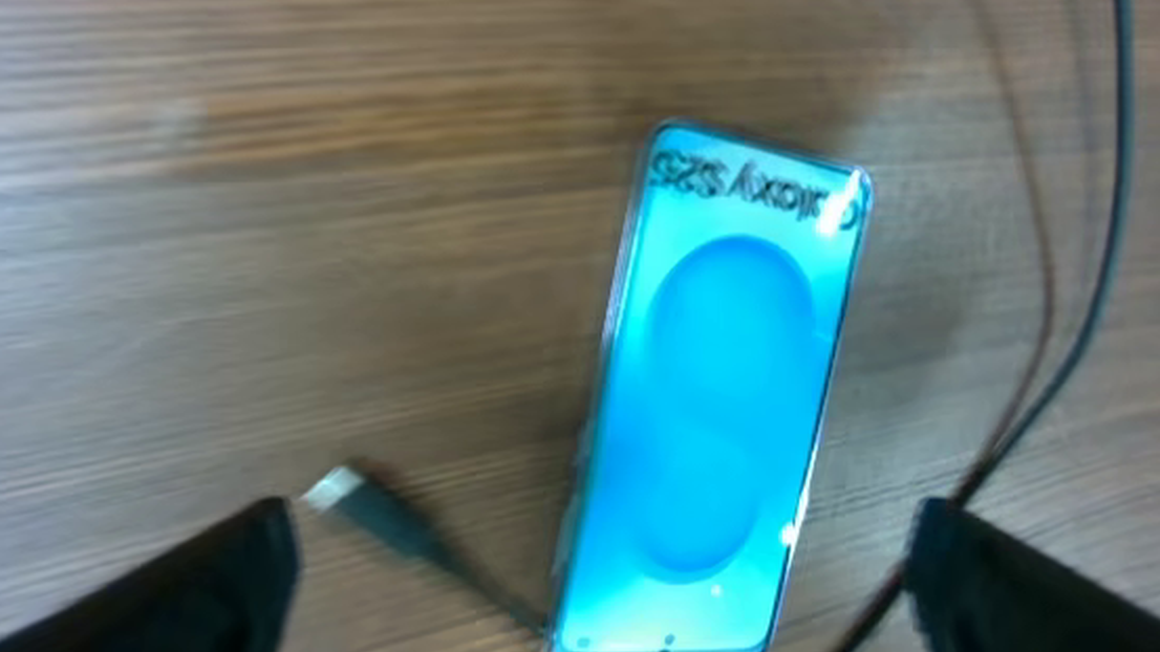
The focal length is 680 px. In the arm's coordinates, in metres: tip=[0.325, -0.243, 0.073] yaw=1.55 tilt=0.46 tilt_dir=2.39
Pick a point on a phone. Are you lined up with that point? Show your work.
Phone: at (747, 210)
Going straight down, the gripper lands at: (504, 388)
Gap right in the image ≈ 0.064 m
Gap up in the image ≈ 0.045 m
Image right, in the arm's axes = (cos(yaw), sin(yaw)) = (cos(1.55), sin(1.55)) = (0.021, 1.000)
Image up, in the arm's axes = (-sin(yaw), cos(yaw)) = (-1.000, 0.021)
Move = gap right × image right + gap up × image up = 0.064 × (0.021, 1.000) + 0.045 × (-1.000, 0.021) = (-0.044, 0.065) m
New position = tip + move = (0.325, -0.243) + (-0.044, 0.065) = (0.281, -0.178) m
Distance to move = √((-0.044)² + 0.065²) = 0.078 m
Lined up (within 0.02 m)? 0.078 ≥ 0.02, so no
